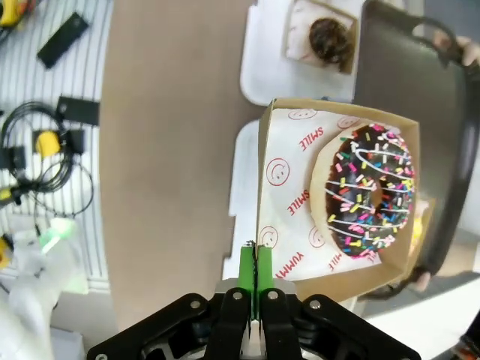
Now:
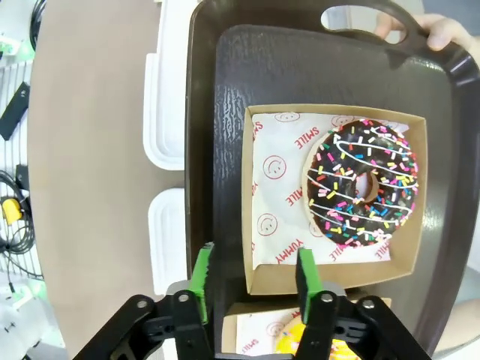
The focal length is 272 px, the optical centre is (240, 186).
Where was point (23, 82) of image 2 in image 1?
[75, 12]
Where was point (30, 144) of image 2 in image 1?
[107, 69]
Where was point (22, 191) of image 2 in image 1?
[64, 123]
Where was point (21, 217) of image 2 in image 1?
[59, 151]
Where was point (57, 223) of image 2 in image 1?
[130, 150]
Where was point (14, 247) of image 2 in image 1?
[44, 185]
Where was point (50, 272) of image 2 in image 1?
[111, 202]
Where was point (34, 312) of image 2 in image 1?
[63, 255]
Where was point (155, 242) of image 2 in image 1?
[240, 167]
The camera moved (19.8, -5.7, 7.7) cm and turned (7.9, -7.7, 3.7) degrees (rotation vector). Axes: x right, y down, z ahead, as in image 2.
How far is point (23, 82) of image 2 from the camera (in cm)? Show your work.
In image 1: (75, 12)
Lens distortion: too large to triangulate
Estimated depth ≈ 48.6 cm
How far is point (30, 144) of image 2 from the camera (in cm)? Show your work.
In image 1: (107, 69)
Lens distortion: too large to triangulate
Estimated depth ≈ 39.2 cm
